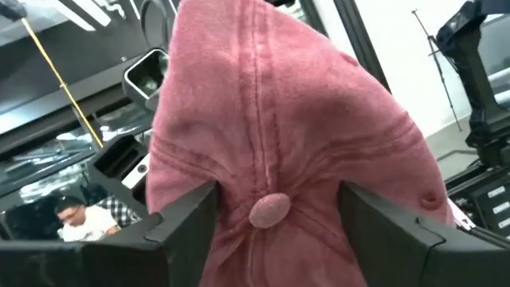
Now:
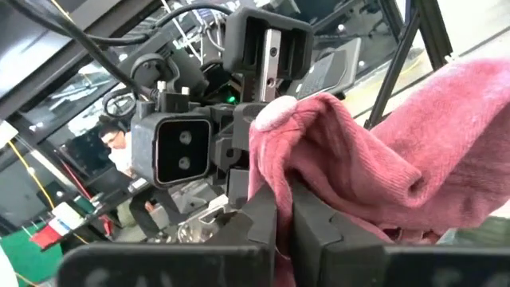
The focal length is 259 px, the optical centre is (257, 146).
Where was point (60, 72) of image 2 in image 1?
[36, 136]
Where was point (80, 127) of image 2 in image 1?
[33, 193]
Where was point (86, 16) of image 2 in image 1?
[83, 89]
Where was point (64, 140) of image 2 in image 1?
[8, 206]
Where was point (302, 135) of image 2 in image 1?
moved
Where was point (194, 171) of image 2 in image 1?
hidden
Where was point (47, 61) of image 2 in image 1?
[25, 123]
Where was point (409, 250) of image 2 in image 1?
on the gripper
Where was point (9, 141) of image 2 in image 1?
out of view
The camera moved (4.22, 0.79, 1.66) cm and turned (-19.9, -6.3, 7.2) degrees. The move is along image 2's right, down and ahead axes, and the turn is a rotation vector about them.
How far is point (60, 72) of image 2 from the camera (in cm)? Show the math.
In image 1: (36, 136)
Lens distortion: small
Without the rotation = (36, 136) rotated by (19.9, 6.3, -7.2) degrees = (66, 72)
Shift in x = 66 − 60 = 6 px, too small to triangulate
Estimated depth ≈ 297.2 cm
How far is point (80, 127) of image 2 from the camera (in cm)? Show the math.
In image 1: (33, 193)
Lens distortion: small
Without the rotation = (33, 193) rotated by (19.9, 6.3, -7.2) degrees = (83, 126)
Shift in x = 83 − 80 = 3 px, too small to triangulate
Estimated depth ≈ 345.4 cm
